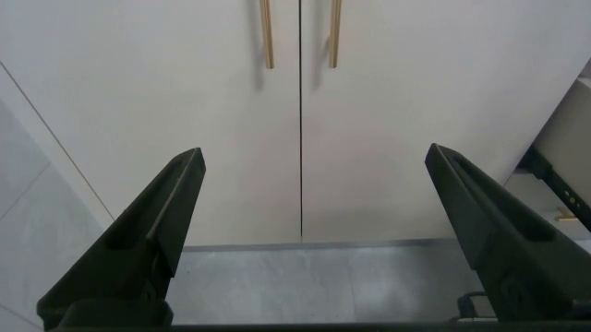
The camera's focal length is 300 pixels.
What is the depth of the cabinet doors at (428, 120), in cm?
42.7
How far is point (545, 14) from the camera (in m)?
0.327
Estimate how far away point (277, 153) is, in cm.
45.7
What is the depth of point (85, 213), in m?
0.559
